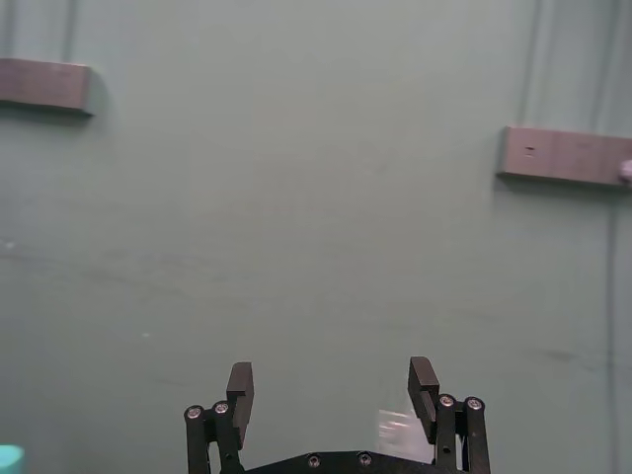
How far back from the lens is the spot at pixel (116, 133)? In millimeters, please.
about 780 mm
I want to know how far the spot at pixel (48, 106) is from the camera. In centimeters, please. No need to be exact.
about 76 cm
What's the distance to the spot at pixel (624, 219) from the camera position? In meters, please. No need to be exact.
about 0.69 m
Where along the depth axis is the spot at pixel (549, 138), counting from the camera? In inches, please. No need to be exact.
about 26 in
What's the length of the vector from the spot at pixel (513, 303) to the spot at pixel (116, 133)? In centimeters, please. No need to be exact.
about 84 cm
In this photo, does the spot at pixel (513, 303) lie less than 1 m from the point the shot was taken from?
yes
